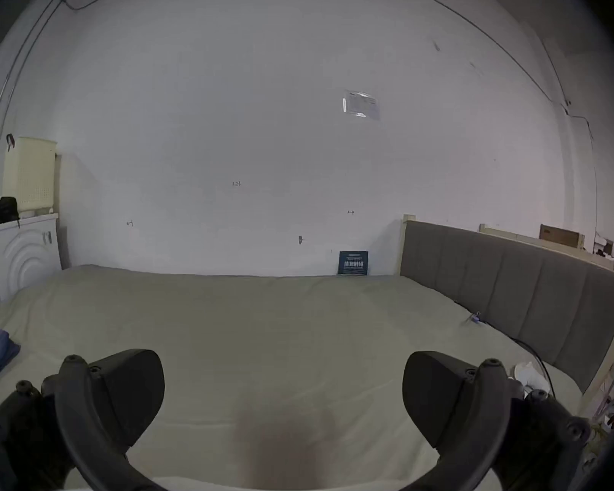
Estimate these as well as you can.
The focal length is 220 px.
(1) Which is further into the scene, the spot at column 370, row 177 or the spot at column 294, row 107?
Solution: The spot at column 370, row 177.
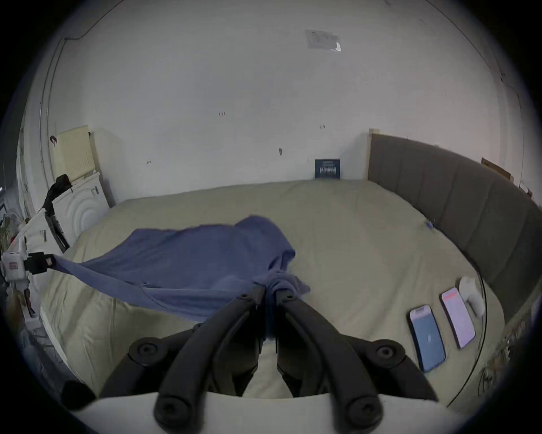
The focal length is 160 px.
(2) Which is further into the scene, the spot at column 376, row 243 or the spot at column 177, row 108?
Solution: The spot at column 177, row 108.
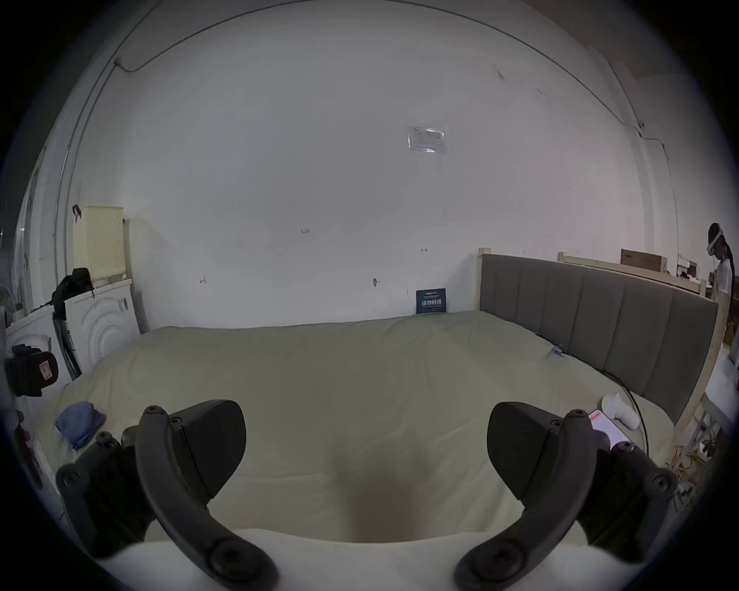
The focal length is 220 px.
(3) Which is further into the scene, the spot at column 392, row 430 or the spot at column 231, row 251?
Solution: The spot at column 231, row 251.
